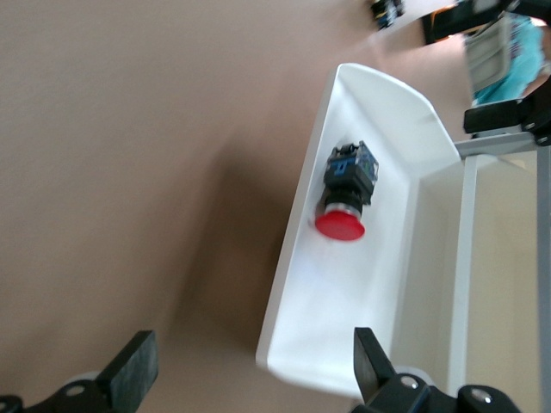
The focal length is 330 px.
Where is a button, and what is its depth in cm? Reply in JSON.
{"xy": [346, 190], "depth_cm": 28.3}
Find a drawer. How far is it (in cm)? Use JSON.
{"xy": [379, 285], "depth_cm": 34.9}
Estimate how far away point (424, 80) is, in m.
0.91
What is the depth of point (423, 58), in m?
0.92
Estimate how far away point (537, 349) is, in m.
0.27
